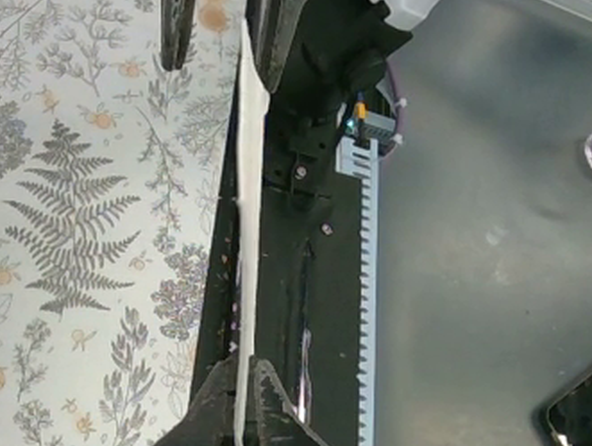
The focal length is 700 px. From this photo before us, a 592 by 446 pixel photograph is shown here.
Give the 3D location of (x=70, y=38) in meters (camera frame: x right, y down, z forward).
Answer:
(-0.188, -0.152, 0.586)

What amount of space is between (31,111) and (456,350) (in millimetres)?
410

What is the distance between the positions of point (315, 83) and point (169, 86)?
12.6 cm

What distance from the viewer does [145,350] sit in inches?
19.90

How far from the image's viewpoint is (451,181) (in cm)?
70.4

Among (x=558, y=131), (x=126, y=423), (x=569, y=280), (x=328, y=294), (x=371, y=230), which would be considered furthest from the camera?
(x=558, y=131)

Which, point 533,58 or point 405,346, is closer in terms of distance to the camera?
point 405,346

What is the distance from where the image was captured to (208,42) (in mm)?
646

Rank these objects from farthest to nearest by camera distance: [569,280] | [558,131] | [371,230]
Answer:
1. [558,131]
2. [569,280]
3. [371,230]

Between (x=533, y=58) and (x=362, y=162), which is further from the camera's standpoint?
(x=533, y=58)

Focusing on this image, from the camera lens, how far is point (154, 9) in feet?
2.08

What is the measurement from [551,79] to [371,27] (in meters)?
0.39

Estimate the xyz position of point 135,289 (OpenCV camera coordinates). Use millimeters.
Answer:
(-122, 50, 521)

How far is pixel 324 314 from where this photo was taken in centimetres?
57.9

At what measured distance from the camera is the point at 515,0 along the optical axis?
2.852ft

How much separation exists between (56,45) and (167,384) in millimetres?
292

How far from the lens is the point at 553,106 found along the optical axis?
81.9 centimetres

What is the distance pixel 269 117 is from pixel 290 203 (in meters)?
0.08

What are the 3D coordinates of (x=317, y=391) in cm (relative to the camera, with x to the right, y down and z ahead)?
(1.6, 13.3, 54.8)

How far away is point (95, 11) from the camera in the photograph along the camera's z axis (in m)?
0.61

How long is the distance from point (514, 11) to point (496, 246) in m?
0.32

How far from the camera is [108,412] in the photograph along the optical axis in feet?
1.56

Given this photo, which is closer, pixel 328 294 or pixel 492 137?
pixel 328 294
